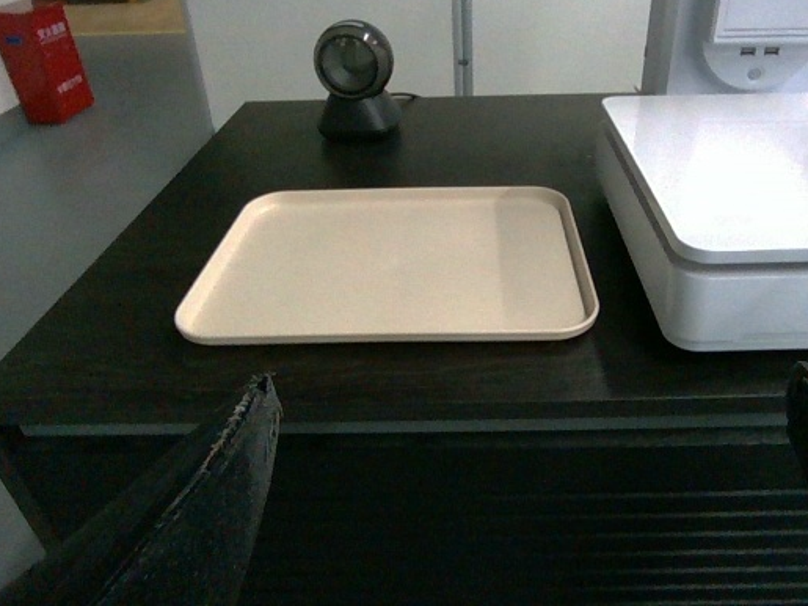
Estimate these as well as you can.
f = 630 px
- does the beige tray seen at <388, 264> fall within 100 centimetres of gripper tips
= Yes.
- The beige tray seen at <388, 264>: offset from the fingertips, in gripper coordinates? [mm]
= left: 76, then down: 206, then forward: 361
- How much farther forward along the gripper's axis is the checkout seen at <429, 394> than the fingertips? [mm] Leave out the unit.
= 215
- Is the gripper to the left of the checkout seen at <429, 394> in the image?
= No.
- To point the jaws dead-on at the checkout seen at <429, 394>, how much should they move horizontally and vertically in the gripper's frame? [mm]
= left: 35, then down: 210
